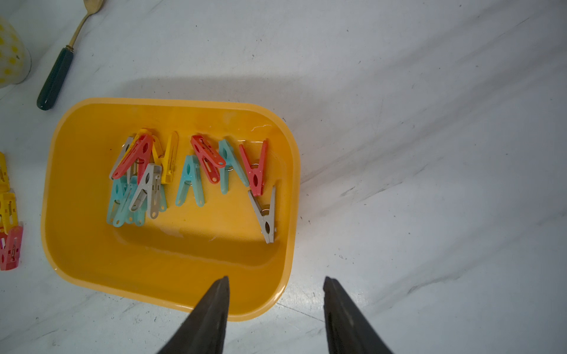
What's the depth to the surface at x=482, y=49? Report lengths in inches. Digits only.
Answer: 7.6
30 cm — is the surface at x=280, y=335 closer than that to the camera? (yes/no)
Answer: yes
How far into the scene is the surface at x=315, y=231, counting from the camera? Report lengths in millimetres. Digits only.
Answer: 213
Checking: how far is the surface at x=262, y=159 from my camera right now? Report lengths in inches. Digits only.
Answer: 8.4
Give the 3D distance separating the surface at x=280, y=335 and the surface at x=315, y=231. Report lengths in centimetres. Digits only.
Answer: 11.3
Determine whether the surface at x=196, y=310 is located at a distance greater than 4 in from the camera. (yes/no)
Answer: no
